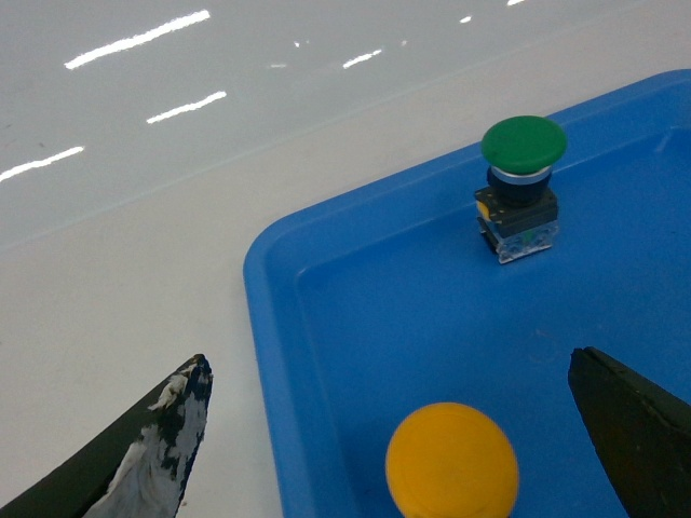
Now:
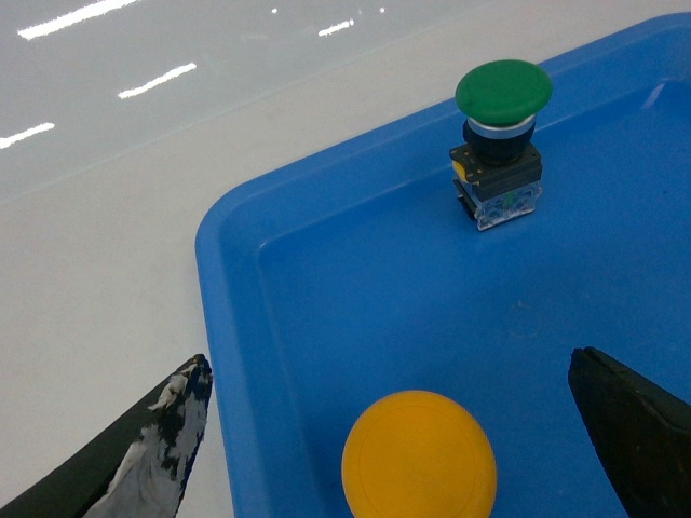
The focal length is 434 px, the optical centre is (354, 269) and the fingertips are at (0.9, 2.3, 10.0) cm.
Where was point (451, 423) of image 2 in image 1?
[479, 429]
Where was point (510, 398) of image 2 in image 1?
[530, 416]
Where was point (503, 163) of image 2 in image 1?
[523, 205]
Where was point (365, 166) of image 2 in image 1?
[395, 203]
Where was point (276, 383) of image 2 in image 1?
[316, 397]
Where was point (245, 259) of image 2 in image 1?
[286, 284]
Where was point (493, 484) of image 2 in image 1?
[516, 483]
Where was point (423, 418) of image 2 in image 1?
[456, 424]
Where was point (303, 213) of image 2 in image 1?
[339, 244]
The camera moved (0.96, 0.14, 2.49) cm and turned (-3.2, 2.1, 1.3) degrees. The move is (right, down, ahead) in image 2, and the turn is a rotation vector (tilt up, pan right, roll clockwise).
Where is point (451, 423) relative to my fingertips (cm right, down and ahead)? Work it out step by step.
Match in image 1: (479, 429)
Lens distortion: small
Corrected for the turn = (479, 429) rotated by (3.2, -2.1, -1.3) degrees = (463, 398)
Disparity in y = 398 - 423 = -25 px
Pixels from centre = 398 - 269 = 129 px
Depth = (focal length × move down - pixels from centre × move ahead) / disparity = (434 × 0.14 - 129 × 2.49) / (-25) = (60.76 - 321.21) / (-25) = -260.45 / (-25) = 10.4 cm
Right of the camera = (x - centre x) × depth / focal length = (451 - 354) × 10.4 / 434 = 2.3 cm
Down from the camera = (y - centre y) × depth / focal length = (423 - 269) × 10.4 / 434 = 3.7 cm
From the fingertips = (right, down, depth) - fingertips = (2.3, 3.7, 10.4) - (0.9, 2.3, 10.0) = (1.4, 1.4, 0.4) cm
Would closing now pinch that exact spot? maybe
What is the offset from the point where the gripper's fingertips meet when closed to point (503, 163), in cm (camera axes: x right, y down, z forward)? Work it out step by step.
Match in image 1: (523, 205)
Lens distortion: small
Corrected for the turn = (523, 205) rotated by (3.2, -2.1, -1.3) degrees = (505, 177)
Disparity in y = 177 - 163 = 14 px
Pixels from centre = 177 - 269 = -92 px
Depth = (focal length × move down - pixels from centre × move ahead) / disparity = (434 × 0.14 - (-92) × 2.49) / 14 = (60.76 - (-229.08)) / 14 = 289.84 / 14 = 20.7 cm
Right of the camera = (x - centre x) × depth / focal length = (503 - 354) × 20.7 / 434 = 7.1 cm
Down from the camera = (y - centre y) × depth / focal length = (163 - 269) × 20.7 / 434 = -5.1 cm
From the fingertips = (right, down, depth) - fingertips = (7.1, -5.1, 20.7) - (0.9, 2.3, 10.0) = (6.2, -7.4, 10.7) cm
Would closing now pinch that exact spot? no
